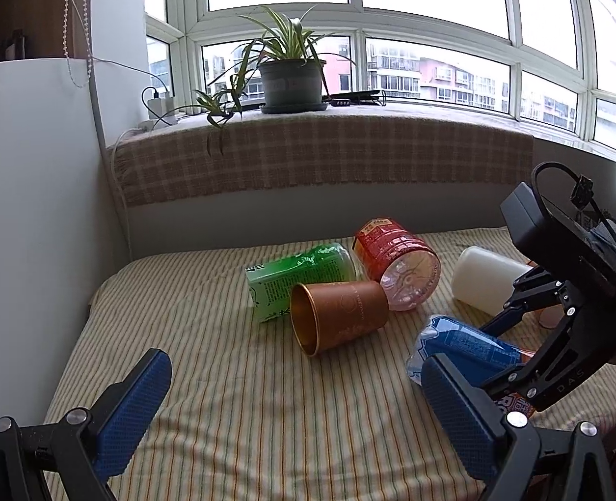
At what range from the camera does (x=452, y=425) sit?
0.252 feet

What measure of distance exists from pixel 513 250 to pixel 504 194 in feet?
0.752

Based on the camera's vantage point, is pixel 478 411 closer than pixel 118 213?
Yes

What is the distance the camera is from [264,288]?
0.307 metres

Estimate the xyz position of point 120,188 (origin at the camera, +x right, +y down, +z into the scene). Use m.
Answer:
(-0.361, -0.125, 0.499)

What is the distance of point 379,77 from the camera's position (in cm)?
114.3

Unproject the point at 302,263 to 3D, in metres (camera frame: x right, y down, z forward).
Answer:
(-0.006, 0.014, 0.326)

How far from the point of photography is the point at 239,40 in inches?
38.74

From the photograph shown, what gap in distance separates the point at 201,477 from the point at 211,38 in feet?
4.303

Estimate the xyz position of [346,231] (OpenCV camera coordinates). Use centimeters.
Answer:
(7.7, -3.8, 59.7)

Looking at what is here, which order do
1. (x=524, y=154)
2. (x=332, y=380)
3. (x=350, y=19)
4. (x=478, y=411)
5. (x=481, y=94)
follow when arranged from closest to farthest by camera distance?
(x=478, y=411)
(x=332, y=380)
(x=524, y=154)
(x=350, y=19)
(x=481, y=94)

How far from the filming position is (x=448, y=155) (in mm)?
545

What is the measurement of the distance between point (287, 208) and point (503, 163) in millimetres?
490

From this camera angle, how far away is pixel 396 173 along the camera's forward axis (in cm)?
55.4

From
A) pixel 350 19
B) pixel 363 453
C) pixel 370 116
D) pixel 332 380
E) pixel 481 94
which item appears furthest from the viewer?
pixel 481 94

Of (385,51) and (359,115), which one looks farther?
(385,51)

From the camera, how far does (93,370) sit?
0.257 meters

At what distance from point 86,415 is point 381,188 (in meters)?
0.571

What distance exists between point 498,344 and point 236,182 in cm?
47.8

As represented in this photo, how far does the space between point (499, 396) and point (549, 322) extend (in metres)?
0.198

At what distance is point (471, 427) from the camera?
6.6cm

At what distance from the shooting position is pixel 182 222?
0.554 metres

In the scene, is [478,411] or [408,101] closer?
[478,411]
